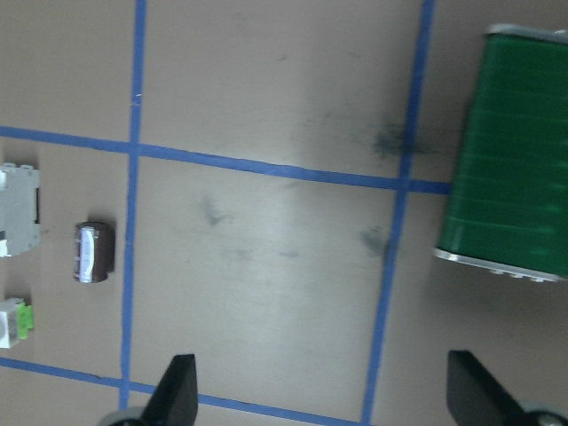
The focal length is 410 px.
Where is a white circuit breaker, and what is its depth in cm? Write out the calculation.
Pixel: (20, 235)
Edge pixels: (20, 166), (20, 253)
Apparent size = 253 - 166 = 87 px
Actual size: about 8.2 cm
Distance = focal length * actual size / apparent size = 410 * 8.2 / 87 = 38.6 cm
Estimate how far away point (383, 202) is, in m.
0.364
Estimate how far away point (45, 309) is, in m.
0.418
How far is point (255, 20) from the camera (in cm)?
35.2
